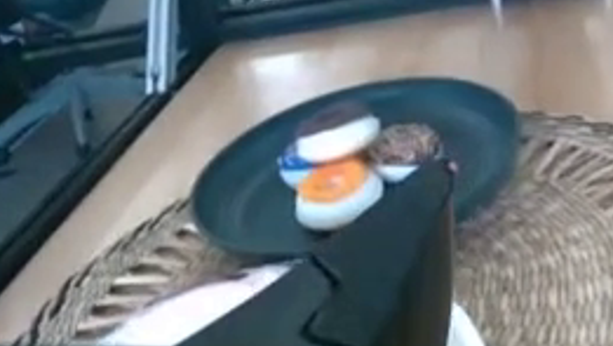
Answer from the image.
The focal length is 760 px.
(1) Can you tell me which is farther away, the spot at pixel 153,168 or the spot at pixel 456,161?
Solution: The spot at pixel 153,168.
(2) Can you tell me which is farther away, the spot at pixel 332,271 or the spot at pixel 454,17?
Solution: The spot at pixel 454,17.
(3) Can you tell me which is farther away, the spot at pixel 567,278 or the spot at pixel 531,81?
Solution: The spot at pixel 531,81.
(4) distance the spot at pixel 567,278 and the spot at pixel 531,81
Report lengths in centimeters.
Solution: 24.2 cm.
